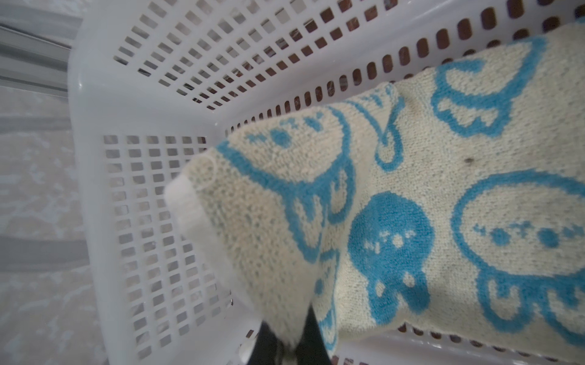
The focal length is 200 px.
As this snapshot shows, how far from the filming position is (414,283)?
110 mm

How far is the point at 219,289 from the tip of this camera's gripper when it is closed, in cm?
13.6

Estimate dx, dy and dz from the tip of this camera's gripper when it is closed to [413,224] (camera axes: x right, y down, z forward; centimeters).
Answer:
(6.6, -2.9, 1.6)

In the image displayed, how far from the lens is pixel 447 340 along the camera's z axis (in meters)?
0.13

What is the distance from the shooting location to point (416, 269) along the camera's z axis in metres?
0.11

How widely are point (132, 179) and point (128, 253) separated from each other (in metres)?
0.06

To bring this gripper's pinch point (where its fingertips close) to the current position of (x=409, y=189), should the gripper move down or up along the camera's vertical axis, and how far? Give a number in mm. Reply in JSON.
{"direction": "up", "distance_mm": 47}

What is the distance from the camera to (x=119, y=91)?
155 mm

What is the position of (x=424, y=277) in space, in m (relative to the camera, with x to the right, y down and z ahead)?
(0.070, 0.047, 0.108)

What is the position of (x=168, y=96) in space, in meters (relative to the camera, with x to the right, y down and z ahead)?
(-0.104, -0.067, 0.172)

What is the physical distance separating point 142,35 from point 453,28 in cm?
18.1

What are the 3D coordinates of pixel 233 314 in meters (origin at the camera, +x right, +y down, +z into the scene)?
(-0.057, 0.121, 0.200)

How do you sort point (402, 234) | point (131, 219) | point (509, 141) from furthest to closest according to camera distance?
point (131, 219), point (402, 234), point (509, 141)

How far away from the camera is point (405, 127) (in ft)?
0.36

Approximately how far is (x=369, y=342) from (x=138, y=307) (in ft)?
0.57

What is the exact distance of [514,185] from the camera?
3.43 inches

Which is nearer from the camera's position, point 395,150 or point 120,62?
point 395,150

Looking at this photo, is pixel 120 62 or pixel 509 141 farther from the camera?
pixel 120 62

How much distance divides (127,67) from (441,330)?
248 millimetres

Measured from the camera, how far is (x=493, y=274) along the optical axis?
0.09m

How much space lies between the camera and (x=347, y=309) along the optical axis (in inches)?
4.88

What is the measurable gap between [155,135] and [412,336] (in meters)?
0.24

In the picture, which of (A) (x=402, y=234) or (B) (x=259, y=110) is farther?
(B) (x=259, y=110)

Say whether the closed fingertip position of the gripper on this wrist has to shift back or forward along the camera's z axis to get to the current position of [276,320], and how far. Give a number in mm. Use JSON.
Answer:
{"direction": "back", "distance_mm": 24}

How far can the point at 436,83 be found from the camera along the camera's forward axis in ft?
0.34

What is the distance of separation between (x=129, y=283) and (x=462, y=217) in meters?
0.22

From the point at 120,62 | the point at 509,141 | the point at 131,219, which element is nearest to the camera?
the point at 509,141
